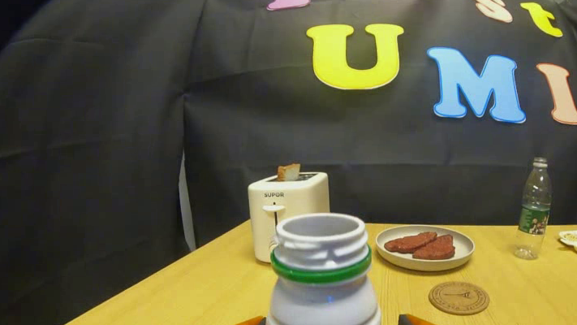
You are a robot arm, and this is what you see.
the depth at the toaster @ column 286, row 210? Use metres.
The camera is 0.421m from the toaster @ column 286, row 210.
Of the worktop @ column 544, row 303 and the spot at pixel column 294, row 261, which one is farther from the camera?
It's the worktop @ column 544, row 303.
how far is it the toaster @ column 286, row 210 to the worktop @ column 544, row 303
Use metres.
Straight line: 0.434m.
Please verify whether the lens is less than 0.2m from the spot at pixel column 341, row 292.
yes
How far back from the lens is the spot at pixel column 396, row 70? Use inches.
That's 28.0in.
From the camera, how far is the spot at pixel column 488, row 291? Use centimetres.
The spot at pixel column 488, row 291 sits about 25.6cm away.
